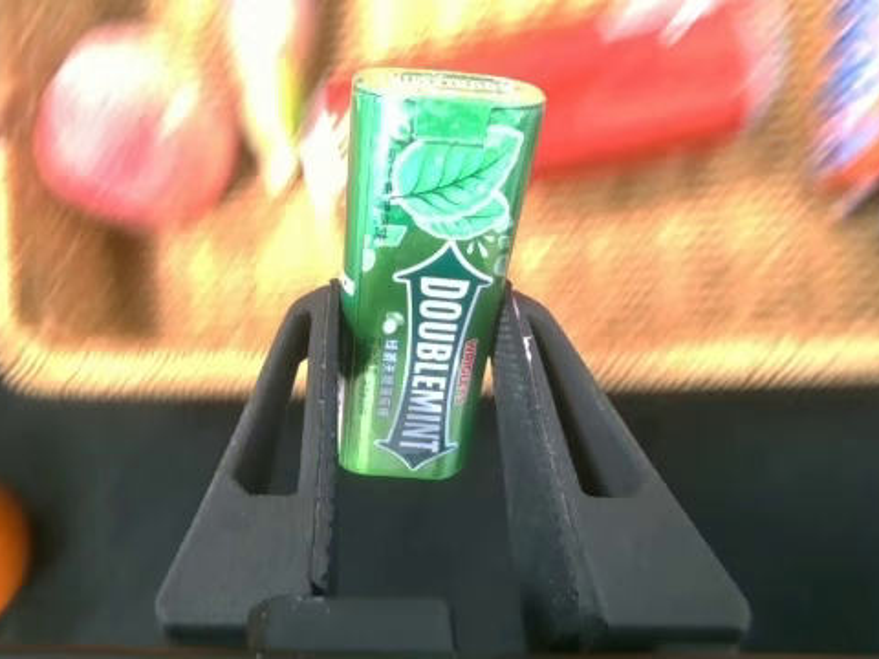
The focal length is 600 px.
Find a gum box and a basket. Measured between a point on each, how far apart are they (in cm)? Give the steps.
Gum box: at (429, 273), depth ≈ 10.6 cm
Basket: at (612, 273), depth ≈ 24.7 cm
Difference across the image ≈ 9.2 cm
Depth difference = 24.7 - 10.6 = 14.1 cm
Straight-line distance = √(difference across the image² + depth difference²) = √(9.2² + 14.1²) = 16.8 cm
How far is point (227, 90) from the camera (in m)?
0.249
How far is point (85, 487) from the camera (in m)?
0.285
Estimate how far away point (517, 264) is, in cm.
25.3
